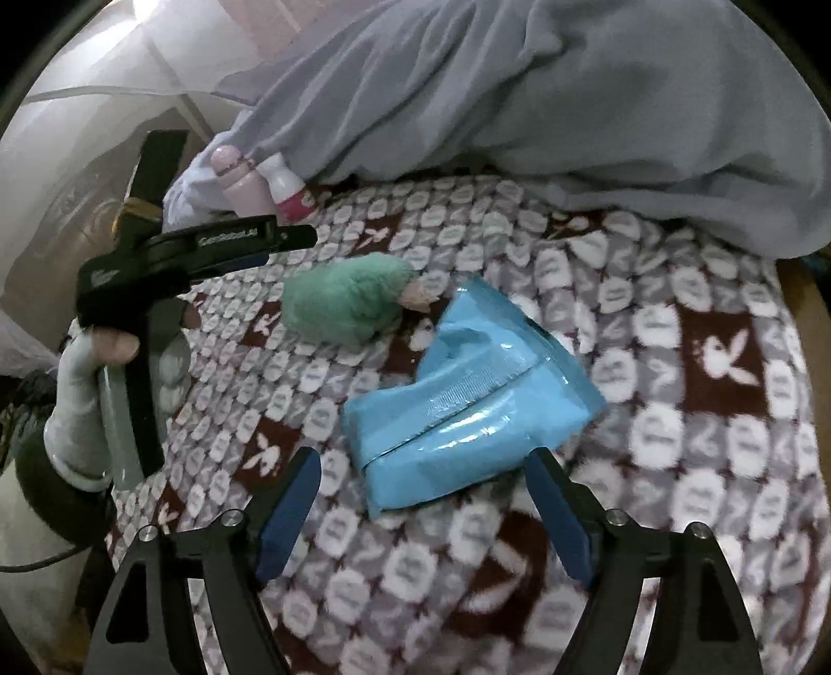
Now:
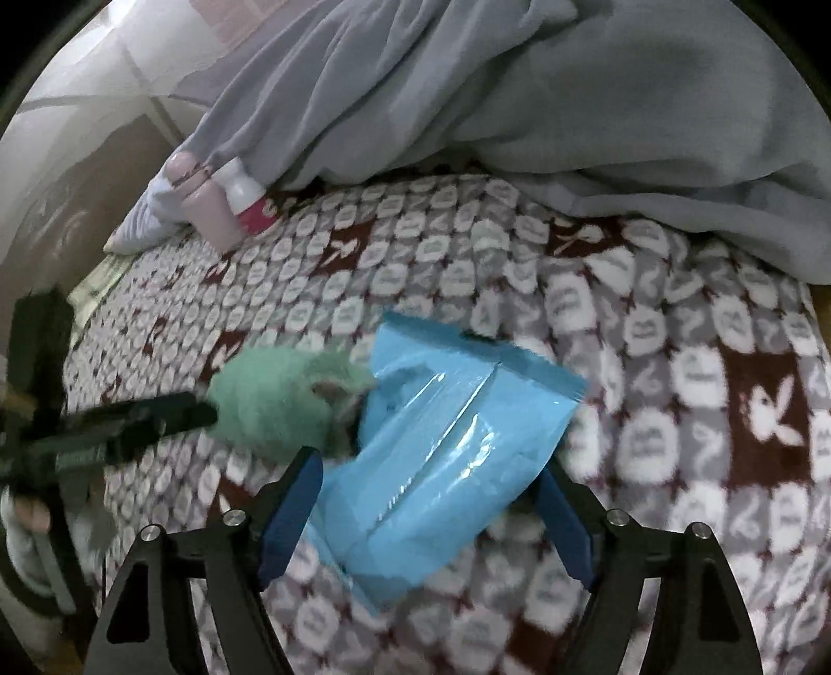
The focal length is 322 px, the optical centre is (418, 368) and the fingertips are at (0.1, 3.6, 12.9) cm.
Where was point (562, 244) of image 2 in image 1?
[555, 231]
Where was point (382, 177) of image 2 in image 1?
[410, 176]
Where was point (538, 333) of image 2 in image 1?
[529, 294]
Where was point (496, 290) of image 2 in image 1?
[498, 263]
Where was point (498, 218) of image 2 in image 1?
[504, 211]
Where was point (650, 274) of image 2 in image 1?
[622, 252]
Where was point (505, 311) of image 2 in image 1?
[503, 277]
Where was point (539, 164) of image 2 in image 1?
[537, 167]
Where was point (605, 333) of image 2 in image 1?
[580, 292]
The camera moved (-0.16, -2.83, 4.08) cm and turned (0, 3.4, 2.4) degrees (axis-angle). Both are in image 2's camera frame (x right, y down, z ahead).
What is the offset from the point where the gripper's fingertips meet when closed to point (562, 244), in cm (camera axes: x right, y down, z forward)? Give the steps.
Match in image 1: (555, 231)
Lens distortion: too large to triangulate
Depth by eye ≈ 15.8 cm
Right of the camera ≈ 8.1 cm
Down from the camera ≈ -7.0 cm
Offset = (right, down, depth) - fingertips = (8.1, -7.0, 15.8) - (0.1, 3.6, 12.9) = (8.0, -10.6, 2.9) cm
Between the fingers? no
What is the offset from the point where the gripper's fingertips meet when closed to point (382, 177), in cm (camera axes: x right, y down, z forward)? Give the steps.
Match in image 1: (410, 176)
Lens distortion: too large to triangulate
Depth by eye ≈ 26.5 cm
Right of the camera ≈ -3.4 cm
Down from the camera ≈ -18.2 cm
Offset = (right, down, depth) - fingertips = (-3.4, -18.2, 26.5) - (0.1, 3.6, 12.9) = (-3.5, -21.8, 13.6) cm
Between the fingers? no
